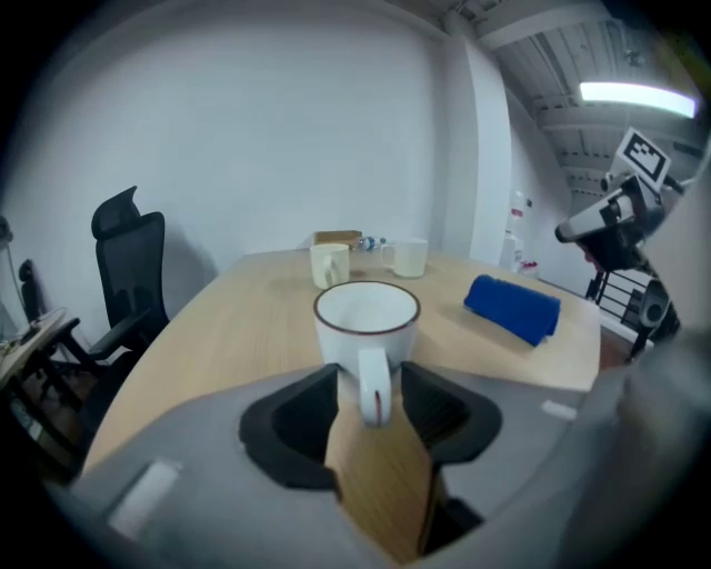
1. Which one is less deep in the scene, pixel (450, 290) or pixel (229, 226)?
pixel (450, 290)
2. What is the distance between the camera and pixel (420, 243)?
about 15.7 inches
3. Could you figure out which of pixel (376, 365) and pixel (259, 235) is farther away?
pixel (259, 235)
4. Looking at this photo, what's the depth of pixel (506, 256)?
about 48.5 inches
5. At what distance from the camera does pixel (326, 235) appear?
about 31.1 inches
